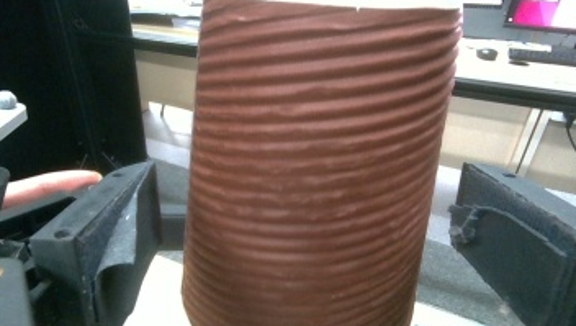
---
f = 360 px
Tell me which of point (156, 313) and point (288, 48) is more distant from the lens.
point (156, 313)
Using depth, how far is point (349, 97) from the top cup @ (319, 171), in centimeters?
1.6
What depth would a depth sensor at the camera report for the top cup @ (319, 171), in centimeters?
7.4
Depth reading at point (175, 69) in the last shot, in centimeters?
167.0
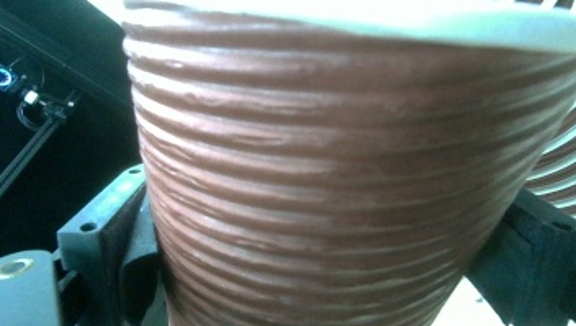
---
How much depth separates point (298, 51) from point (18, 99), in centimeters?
112.8
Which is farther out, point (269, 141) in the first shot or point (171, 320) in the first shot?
point (171, 320) in the first shot
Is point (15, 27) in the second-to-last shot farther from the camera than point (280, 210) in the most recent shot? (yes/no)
yes
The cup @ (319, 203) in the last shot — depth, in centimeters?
5.0
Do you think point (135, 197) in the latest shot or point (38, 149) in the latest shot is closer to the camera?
point (135, 197) in the latest shot
